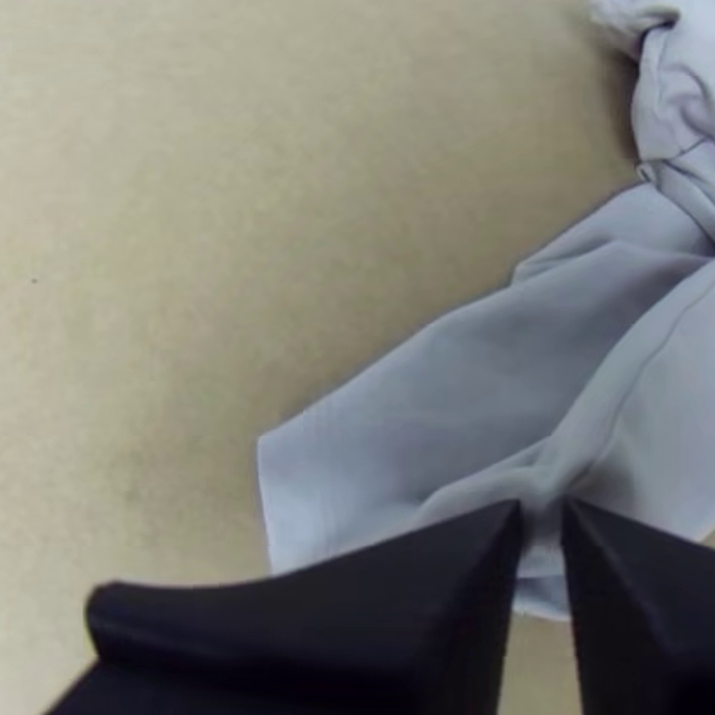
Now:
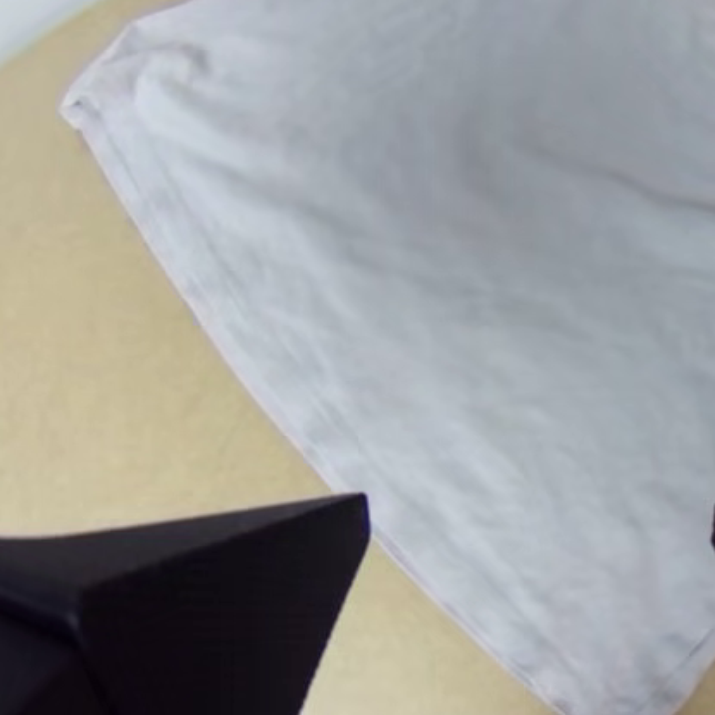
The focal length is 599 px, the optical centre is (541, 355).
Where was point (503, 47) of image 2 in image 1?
[377, 223]
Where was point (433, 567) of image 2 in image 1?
out of view
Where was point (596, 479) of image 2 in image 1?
out of view
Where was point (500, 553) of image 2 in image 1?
out of view
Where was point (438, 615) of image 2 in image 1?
out of view
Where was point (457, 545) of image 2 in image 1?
out of view
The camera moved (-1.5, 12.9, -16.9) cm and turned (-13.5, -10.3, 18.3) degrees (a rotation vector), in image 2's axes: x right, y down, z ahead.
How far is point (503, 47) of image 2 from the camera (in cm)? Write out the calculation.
Match in image 1: (377, 223)
Lens distortion: too large to triangulate
Depth ≈ 35.3 cm
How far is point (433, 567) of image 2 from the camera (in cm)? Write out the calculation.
Match in image 1: out of view, so can't triangulate
Depth ≈ 25.2 cm
